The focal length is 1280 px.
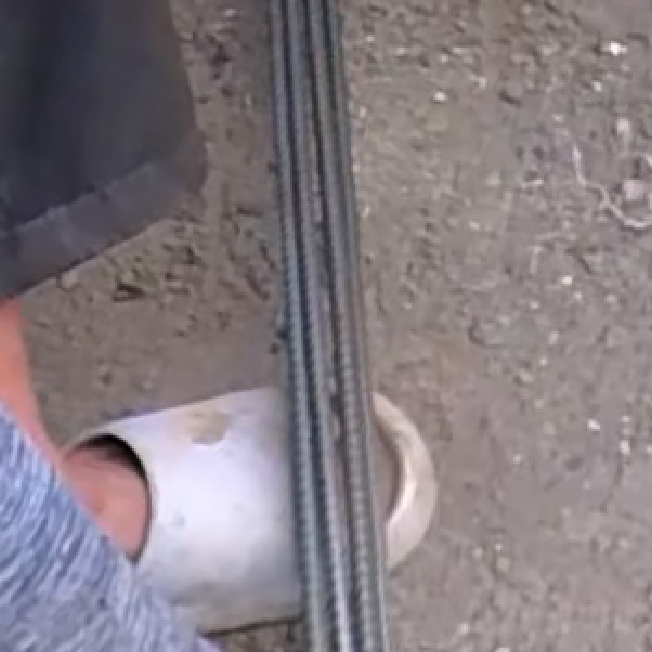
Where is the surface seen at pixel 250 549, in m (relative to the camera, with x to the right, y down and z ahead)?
(-0.035, 0.103, 0.617)

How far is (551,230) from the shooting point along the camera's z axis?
75.4 cm

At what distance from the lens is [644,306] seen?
2.381ft

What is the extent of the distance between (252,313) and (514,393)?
160mm

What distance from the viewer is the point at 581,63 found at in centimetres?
80.2

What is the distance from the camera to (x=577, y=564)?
2.174 feet

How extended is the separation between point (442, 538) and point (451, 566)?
0.58 inches

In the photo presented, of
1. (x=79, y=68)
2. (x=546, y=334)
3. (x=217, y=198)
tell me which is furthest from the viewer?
(x=217, y=198)

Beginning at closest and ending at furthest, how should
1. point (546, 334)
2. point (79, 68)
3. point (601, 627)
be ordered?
point (79, 68), point (601, 627), point (546, 334)

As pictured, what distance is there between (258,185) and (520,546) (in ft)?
0.890

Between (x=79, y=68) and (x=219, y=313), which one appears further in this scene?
(x=219, y=313)

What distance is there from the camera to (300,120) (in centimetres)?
70.7

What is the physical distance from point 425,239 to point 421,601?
214 mm

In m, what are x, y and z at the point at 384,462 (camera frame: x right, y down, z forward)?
(0.029, 0.065, 0.630)

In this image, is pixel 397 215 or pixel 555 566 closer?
pixel 555 566

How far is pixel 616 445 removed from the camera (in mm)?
691

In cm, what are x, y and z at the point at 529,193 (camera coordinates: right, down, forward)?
(12.4, -8.0, 77.2)

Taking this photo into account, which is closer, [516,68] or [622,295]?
[622,295]

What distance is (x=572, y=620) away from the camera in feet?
2.133

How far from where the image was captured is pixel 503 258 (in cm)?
74.9

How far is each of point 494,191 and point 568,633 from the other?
268mm

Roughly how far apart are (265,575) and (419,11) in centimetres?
40.5

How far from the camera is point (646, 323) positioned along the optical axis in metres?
0.722
